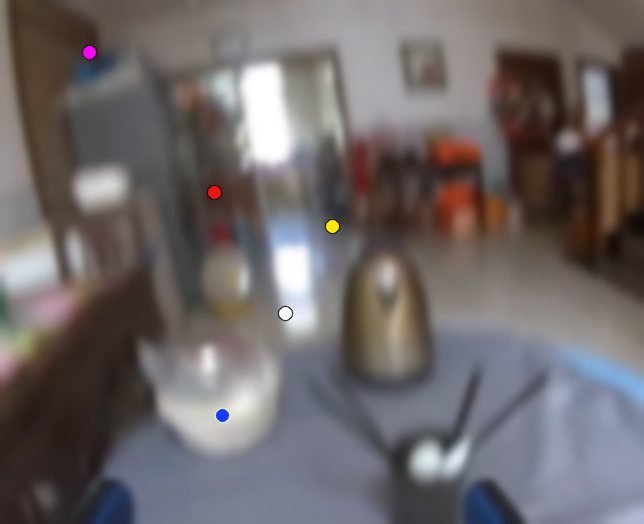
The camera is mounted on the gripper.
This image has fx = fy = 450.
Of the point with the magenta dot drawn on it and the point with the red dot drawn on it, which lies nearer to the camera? The point with the magenta dot drawn on it.
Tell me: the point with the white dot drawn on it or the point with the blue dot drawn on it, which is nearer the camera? The point with the blue dot drawn on it.
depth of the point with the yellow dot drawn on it Approx. 5.00 meters.
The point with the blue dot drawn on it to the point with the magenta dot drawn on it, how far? Approx. 3.77 meters.
